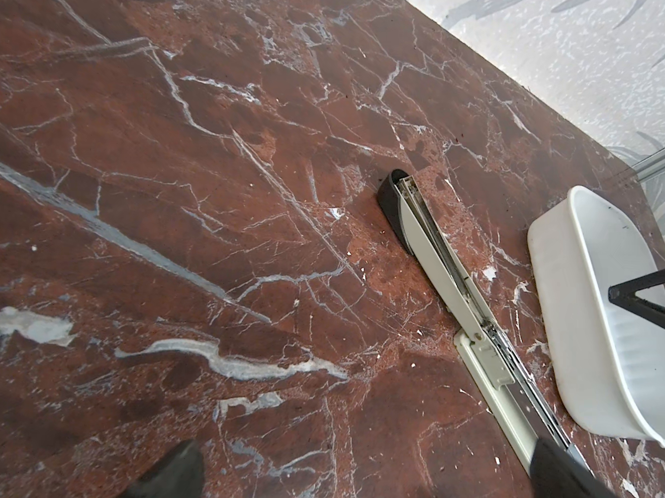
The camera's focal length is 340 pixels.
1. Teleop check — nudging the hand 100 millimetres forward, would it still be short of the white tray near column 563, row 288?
Yes.
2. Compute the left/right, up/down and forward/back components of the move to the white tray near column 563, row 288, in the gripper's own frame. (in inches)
It's 7.9 inches right, 3.3 inches down and 9.0 inches forward in the gripper's frame.
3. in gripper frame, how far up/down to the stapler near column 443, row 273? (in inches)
The gripper's vertical error to the stapler near column 443, row 273, expressed in its own frame, is 1.6 inches down.
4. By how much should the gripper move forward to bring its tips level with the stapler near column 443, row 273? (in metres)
Still 0.178 metres.
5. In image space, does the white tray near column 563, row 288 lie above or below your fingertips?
In the picture, the white tray near column 563, row 288 is above the fingertips.
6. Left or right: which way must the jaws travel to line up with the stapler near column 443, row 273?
right
